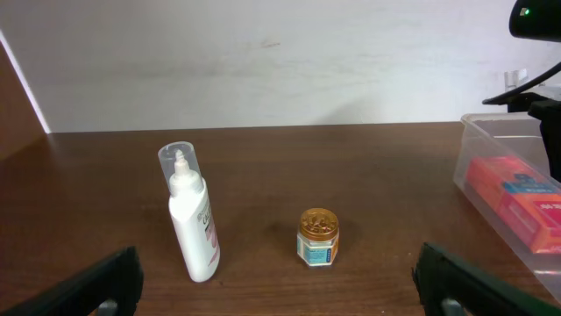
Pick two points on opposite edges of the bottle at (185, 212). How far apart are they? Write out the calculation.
Actual span ≈ 3.3 cm
Edge pixels: (171, 215), (210, 207)
Span in the image = √((210 − 171)² + (215 − 207)²) = 40 px
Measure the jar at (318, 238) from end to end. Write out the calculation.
Actual span ≈ 5.9 cm
Edge pixels: (318, 208), (318, 265)
Span in the image = 265 − 208 = 57 px
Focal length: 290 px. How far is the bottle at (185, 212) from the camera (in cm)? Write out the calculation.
Depth = focal length × actual span ÷ span in the image = 290 × 3.3 ÷ 40 = 23.9 cm
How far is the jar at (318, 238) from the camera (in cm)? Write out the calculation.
Depth = focal length × actual span ÷ span in the image = 290 × 5.9 ÷ 57 = 30.0 cm
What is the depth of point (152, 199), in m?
0.415
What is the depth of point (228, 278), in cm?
29.2
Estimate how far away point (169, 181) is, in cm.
24.2
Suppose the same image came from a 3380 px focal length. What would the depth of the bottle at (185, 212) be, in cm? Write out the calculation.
Depth = focal length × actual span ÷ span in the image = 3380 × 3.3 ÷ 40 = 278.9 cm
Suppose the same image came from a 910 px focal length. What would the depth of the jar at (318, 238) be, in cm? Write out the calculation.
Depth = focal length × actual span ÷ span in the image = 910 × 5.9 ÷ 57 = 94.2 cm
